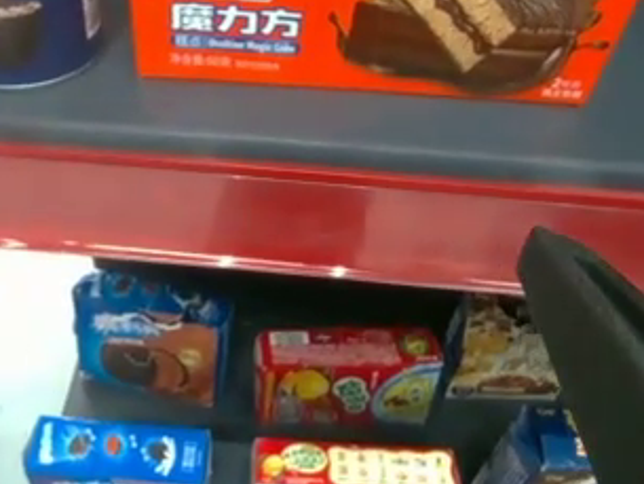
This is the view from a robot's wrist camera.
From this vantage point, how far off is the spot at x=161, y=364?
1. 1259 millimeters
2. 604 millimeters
2
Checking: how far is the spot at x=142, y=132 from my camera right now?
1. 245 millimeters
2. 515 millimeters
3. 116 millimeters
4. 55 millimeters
1
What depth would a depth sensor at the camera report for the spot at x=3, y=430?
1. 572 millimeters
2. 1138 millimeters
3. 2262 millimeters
2
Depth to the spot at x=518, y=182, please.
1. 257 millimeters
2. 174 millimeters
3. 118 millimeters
1
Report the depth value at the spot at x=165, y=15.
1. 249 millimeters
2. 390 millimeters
1
